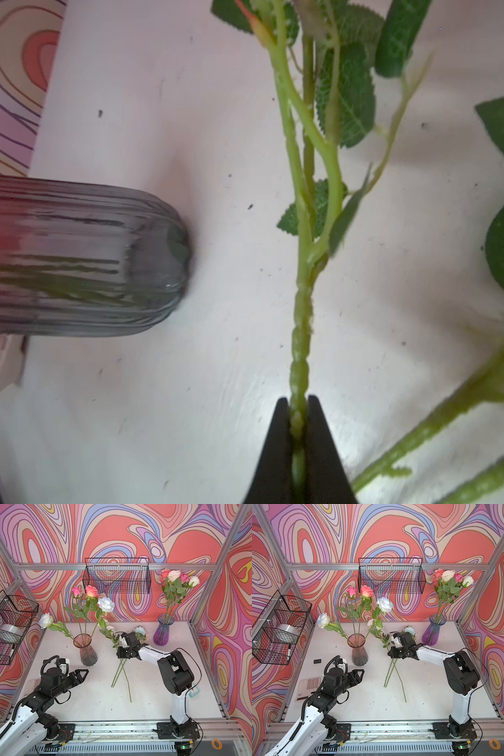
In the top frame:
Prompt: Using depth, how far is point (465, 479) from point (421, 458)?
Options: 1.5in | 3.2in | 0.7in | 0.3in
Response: 0.7in

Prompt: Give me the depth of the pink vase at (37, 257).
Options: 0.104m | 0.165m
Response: 0.165m

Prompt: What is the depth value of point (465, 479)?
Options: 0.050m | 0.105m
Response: 0.105m

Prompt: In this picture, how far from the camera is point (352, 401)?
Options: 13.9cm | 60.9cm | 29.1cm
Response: 13.9cm

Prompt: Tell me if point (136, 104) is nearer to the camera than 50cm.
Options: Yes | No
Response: Yes

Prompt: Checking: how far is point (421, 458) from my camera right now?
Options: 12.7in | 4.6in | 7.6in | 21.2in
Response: 4.6in

